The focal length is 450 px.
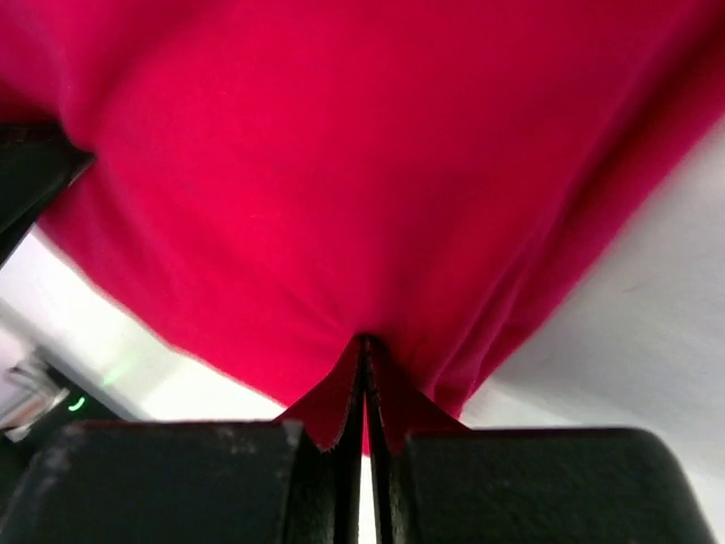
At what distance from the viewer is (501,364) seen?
127mm

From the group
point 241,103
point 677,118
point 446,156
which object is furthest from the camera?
point 241,103

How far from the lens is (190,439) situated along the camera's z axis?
3.3 centimetres

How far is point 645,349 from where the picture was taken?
99 millimetres

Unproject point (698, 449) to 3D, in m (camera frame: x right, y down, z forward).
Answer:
(0.081, 0.042, 0.109)

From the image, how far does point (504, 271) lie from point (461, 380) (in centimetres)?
4.2

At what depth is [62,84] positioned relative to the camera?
0.474 feet

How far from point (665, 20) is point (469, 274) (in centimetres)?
5.9

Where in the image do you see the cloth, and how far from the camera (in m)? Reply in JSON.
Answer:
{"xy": [340, 170], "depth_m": 0.112}

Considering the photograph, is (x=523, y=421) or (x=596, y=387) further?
(x=523, y=421)

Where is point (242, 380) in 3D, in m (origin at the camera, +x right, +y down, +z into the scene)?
(-0.055, 0.043, 0.189)

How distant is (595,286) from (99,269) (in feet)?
0.635

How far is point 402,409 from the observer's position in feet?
0.279

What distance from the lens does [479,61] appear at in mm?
83

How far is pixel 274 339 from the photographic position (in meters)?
0.162

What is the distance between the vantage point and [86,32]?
12.9 centimetres

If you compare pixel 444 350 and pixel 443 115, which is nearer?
pixel 443 115

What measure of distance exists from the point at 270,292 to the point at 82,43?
0.307 feet
